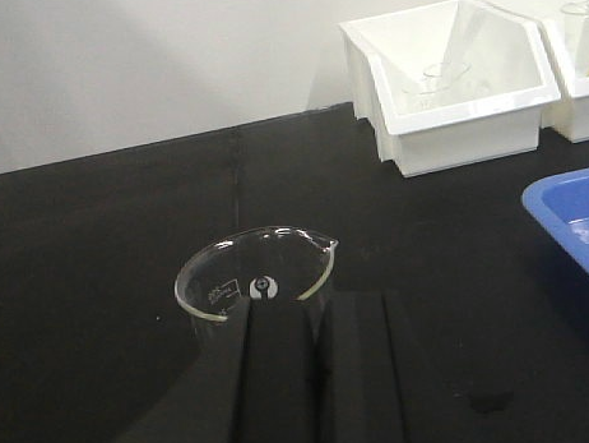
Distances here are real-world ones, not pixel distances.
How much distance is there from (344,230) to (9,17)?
49.4 cm

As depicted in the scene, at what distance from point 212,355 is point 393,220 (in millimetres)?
432

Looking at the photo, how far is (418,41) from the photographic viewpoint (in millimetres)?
713

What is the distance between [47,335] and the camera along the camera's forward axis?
466 mm

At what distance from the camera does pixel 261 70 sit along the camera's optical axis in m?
0.782

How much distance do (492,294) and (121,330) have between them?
253 millimetres

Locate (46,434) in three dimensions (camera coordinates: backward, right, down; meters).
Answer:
(-0.377, -0.141, 0.121)

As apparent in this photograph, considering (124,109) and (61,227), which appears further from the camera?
(124,109)

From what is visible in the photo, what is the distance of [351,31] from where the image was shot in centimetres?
66.7

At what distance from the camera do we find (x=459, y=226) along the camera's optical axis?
483 millimetres

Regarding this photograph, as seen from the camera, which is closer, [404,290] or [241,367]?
[241,367]

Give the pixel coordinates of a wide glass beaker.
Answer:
[256,272]

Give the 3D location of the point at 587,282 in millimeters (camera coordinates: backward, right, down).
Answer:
(-394, 183, 38)

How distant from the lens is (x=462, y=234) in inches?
18.63

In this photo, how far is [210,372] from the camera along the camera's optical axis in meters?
0.085

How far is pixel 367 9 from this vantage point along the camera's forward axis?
2.485 ft

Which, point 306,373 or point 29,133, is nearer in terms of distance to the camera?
point 306,373

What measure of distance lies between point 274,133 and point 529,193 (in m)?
0.371
